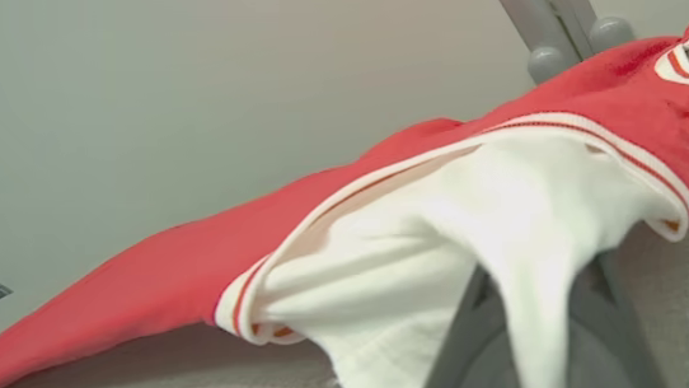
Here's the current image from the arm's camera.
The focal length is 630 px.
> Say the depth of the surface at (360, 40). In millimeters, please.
Maybe 626 millimeters.
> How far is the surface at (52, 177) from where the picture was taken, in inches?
35.6 inches from the camera.
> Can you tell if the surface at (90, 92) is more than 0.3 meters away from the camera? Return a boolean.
true
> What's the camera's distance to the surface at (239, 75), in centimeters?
The surface at (239, 75) sits about 70.0 centimeters away.
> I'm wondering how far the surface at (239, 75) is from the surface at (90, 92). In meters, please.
About 0.181 meters.
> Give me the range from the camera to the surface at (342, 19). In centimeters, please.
The camera is 61.4 centimeters from the surface at (342, 19).
